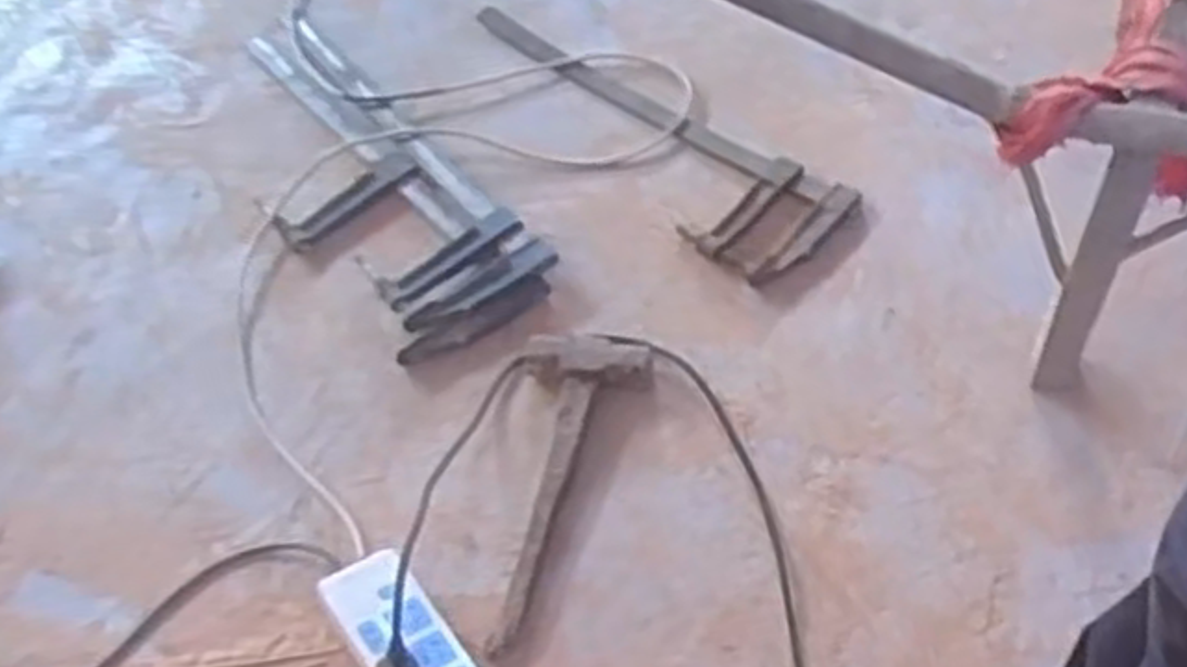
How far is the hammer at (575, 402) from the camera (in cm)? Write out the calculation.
Edges: (641, 348), (489, 658)
Actual size across the view ≈ 33.6 cm
Apparent size = √((641 - 489)² + (658 - 348)²) = 345 px
Focal length ≈ 1300 px
Distance from the camera = focal length × actual size / apparent size = 1300 × 33.6 / 345 = 126.6 cm
